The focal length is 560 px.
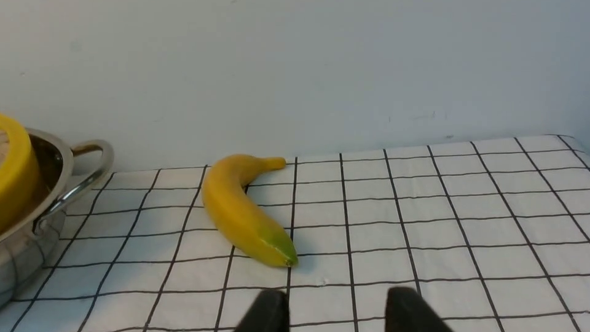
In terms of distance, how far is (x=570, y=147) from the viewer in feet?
1.609

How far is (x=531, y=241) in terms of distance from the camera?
1.240 ft

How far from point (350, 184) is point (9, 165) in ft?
0.837

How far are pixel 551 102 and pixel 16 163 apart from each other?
44.1 centimetres

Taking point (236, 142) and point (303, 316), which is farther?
point (236, 142)

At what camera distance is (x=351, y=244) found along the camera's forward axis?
397 mm

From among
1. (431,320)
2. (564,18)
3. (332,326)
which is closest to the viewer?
(431,320)

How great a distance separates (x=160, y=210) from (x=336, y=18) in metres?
0.218

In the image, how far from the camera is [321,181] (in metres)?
0.479

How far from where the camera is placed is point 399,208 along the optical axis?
431 mm

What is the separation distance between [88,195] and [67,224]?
1.74 inches

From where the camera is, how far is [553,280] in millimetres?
344

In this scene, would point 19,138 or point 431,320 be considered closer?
point 431,320

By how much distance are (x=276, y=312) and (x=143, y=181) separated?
43.3 cm

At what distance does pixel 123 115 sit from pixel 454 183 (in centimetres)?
29.9

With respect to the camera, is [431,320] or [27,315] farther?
[27,315]

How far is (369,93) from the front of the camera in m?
0.502

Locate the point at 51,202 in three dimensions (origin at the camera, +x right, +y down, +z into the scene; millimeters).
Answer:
(-160, 24, 369)

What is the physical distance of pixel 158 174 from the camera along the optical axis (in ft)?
1.713

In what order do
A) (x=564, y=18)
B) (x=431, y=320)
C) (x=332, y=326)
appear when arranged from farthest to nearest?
(x=564, y=18), (x=332, y=326), (x=431, y=320)

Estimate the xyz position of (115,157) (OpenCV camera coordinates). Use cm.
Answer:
(-17.0, -0.8, 53.2)

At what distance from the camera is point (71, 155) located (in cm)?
42.0

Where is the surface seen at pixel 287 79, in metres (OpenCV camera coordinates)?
(-0.007, -0.076, 0.495)
